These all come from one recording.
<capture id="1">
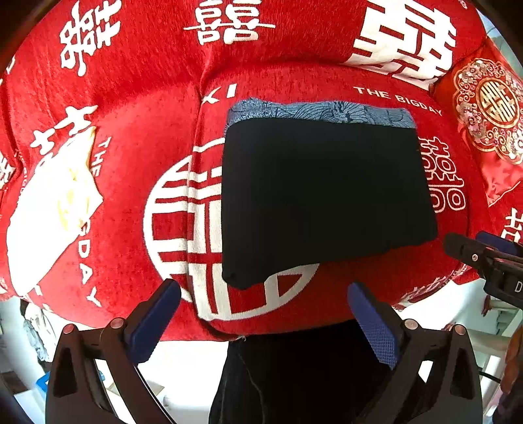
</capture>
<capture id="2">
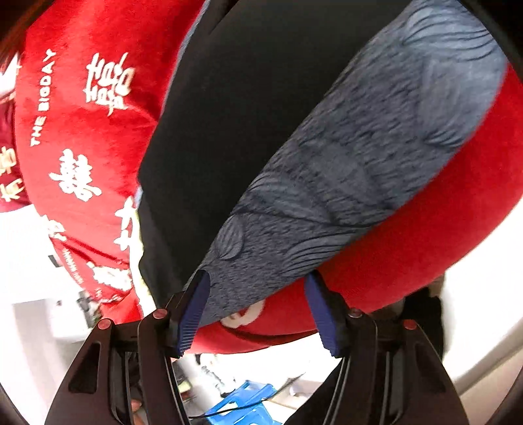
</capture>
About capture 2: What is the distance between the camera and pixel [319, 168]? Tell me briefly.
About 76 mm from the camera.
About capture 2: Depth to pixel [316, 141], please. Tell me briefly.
Its depth is about 74 mm.
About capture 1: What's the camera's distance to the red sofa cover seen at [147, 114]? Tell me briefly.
About 344 mm from the camera.
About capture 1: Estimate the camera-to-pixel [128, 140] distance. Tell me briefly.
Its depth is about 325 mm.
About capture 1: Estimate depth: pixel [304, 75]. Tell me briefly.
Roughly 355 mm from the viewpoint.
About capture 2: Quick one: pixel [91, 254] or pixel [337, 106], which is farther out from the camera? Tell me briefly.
Pixel [91, 254] is the more distant one.
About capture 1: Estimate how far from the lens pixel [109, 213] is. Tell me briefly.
The camera is 285 mm from pixel [109, 213].
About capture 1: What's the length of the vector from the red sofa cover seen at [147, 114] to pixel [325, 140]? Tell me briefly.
About 376 mm, straight-line.
